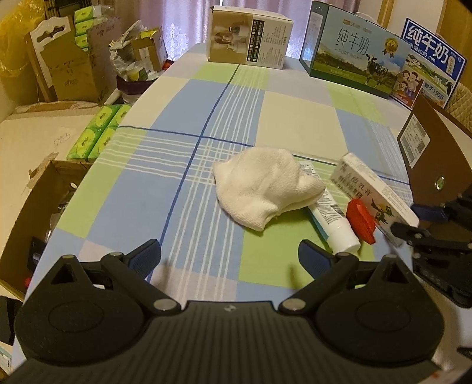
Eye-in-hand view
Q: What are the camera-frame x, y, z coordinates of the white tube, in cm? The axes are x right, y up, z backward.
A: (9.2, -2.8, -19.3)
